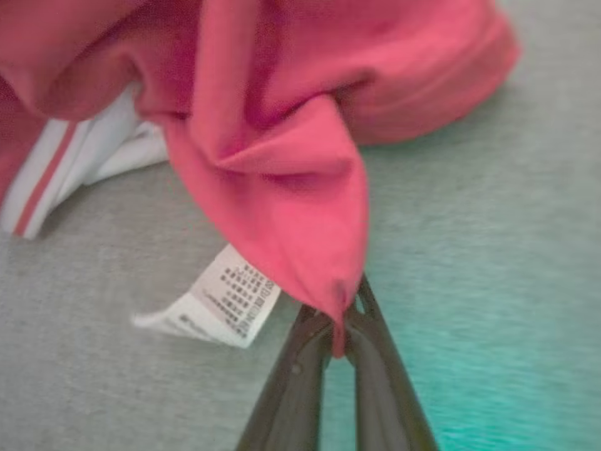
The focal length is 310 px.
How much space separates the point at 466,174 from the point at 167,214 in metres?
0.121

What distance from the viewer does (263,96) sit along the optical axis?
0.360ft

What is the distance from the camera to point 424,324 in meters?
0.096

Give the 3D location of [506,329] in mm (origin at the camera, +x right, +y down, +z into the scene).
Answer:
(66, 33, 90)

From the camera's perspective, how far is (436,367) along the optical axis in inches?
3.55

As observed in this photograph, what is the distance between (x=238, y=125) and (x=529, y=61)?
0.133 metres

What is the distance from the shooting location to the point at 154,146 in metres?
0.143

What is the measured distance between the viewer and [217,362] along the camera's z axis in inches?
4.21

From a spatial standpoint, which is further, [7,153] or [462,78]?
[7,153]

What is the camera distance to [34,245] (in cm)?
14.6

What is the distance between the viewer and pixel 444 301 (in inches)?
3.82

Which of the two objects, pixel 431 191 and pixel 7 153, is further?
pixel 7 153

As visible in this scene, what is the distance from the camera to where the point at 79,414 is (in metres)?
0.114

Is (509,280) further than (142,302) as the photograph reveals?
No

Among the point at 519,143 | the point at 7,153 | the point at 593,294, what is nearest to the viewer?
the point at 593,294

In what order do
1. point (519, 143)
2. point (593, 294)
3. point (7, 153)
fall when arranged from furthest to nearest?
point (7, 153), point (519, 143), point (593, 294)

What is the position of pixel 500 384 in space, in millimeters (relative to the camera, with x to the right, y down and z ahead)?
(61, 49, 84)

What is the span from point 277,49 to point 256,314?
3.44 inches

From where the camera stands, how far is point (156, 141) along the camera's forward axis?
0.143 metres

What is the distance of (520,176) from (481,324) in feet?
0.193

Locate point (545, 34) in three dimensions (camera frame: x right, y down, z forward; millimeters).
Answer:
(116, -92, 137)

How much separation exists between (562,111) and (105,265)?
19.8 centimetres

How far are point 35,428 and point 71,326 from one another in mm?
40
